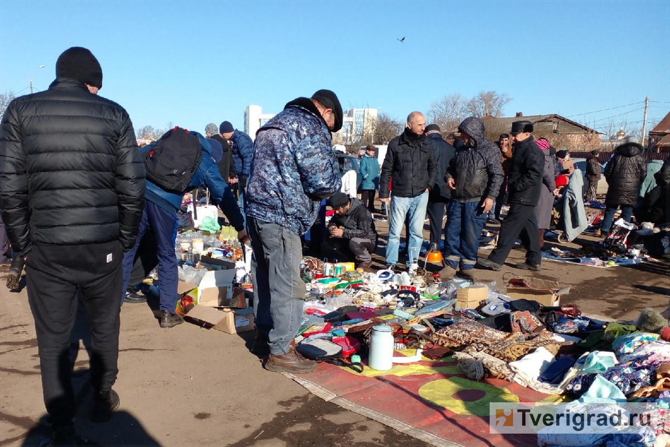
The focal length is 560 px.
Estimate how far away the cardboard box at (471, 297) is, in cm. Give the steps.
Edges: (456, 297), (487, 297)
Physical size ≈ 32.6 cm
Size in the image = 487 − 456 = 31 px
Distance = focal length × physical size ÷ size in the image = 560 × 32.6 ÷ 31 = 588.9 cm
